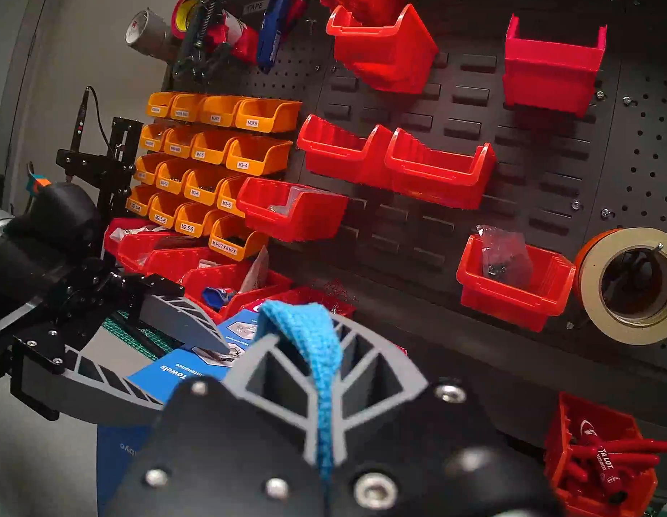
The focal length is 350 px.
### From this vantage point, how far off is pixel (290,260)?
It's roughly 65.0 centimetres from the lens.

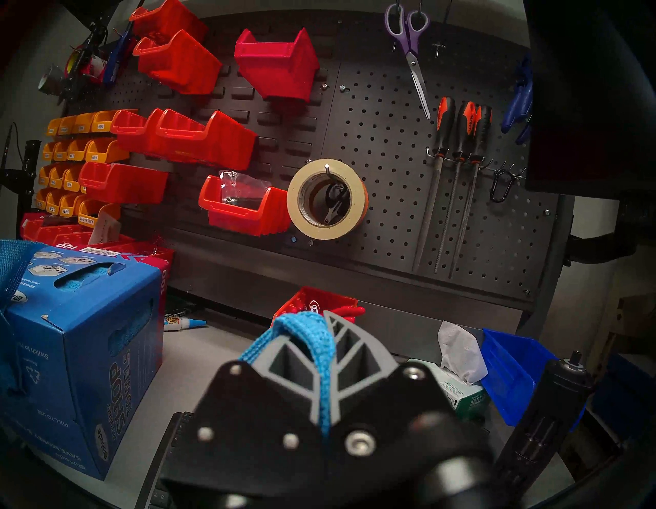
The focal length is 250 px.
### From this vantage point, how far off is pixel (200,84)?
It's roughly 45.3 centimetres from the lens.

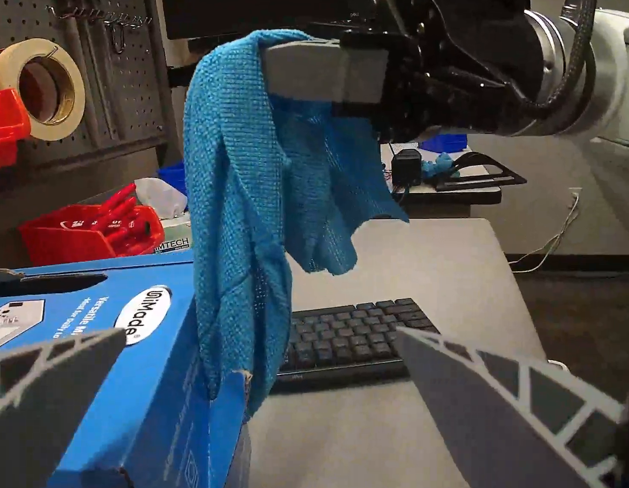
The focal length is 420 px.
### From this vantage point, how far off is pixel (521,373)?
It's roughly 8.2 centimetres from the lens.

